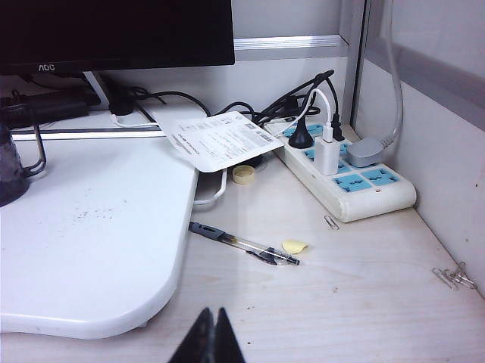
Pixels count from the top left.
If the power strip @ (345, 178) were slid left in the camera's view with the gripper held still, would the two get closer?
yes
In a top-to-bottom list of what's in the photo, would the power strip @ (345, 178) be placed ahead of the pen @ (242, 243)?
yes
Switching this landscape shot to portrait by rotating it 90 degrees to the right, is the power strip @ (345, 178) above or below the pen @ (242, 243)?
below
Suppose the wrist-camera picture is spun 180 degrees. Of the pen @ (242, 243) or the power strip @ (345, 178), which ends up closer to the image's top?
the pen
